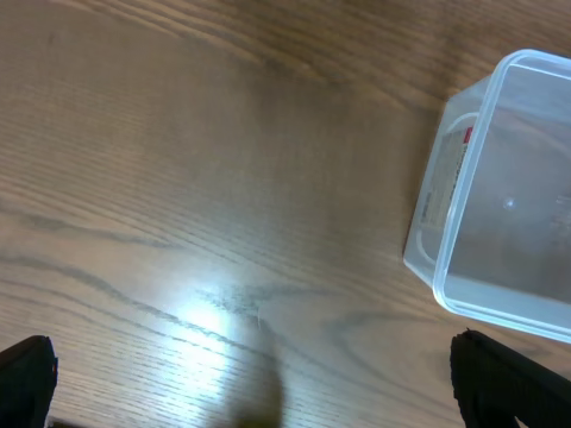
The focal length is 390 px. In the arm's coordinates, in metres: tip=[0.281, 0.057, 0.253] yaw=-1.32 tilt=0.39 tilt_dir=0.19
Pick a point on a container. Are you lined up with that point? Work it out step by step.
Container: pixel (526, 243)
Spot straight below the gripper: (256, 232)
Offset right in the image ≈ 0.256 m
Offset up in the image ≈ -0.007 m
Image right, in the arm's axes = (cos(yaw), sin(yaw)) = (cos(-1.32), sin(-1.32)) = (0.248, -0.969)
Image up, in the arm's axes = (-sin(yaw), cos(yaw)) = (0.969, 0.248)
Move = offset right × image right + offset up × image up = 0.256 × (0.248, -0.969) + (-0.007) × (0.969, 0.248) = (0.057, -0.250) m
Goal = tip + move = (0.281, 0.057) + (0.057, -0.250) = (0.338, -0.193) m
Length of the move = √(0.057² + (-0.250)²) = 0.256 m
Lined up (within 0.02 m)? 0.256 ≥ 0.02, so no
